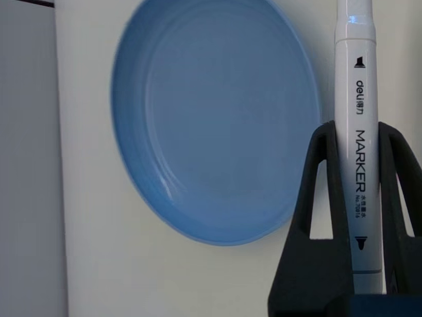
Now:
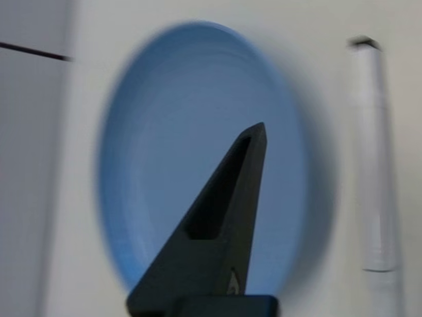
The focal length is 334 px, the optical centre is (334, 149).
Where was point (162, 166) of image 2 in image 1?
[174, 108]
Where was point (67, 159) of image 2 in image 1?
[66, 108]
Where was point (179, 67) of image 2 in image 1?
[183, 13]
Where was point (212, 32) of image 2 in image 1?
out of view
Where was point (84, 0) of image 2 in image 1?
out of view
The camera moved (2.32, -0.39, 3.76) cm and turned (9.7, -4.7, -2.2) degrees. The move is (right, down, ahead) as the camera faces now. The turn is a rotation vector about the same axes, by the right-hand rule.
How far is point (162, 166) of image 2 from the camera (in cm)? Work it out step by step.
In image 1: (174, 108)
Lens distortion: small
Corrected for the turn = (174, 108) rotated by (-9.7, 4.7, 2.2) degrees = (208, 160)
Disparity in x = 208 - 162 = 46 px
Pixels from centre = 208 - 334 = -126 px
Depth = (focal length * move right - pixels from centre * move ahead) / disparity = (334 * 2.32 - (-126) * 3.76) / 46 = (774.88 - (-473.76)) / 46 = 1248.64 / 46 = 27.1 cm
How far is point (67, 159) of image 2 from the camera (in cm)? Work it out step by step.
In image 1: (66, 108)
Lens distortion: small
Corrected for the turn = (66, 108) rotated by (-9.7, 4.7, 2.2) degrees = (111, 156)
Disparity in x = 111 - 67 = 44 px
Pixels from centre = 111 - 334 = -223 px
Depth = (focal length * move right - pixels from centre * move ahead) / disparity = (334 * 2.32 - (-223) * 3.76) / 44 = (774.88 - (-838.48)) / 44 = 1613.36 / 44 = 36.7 cm
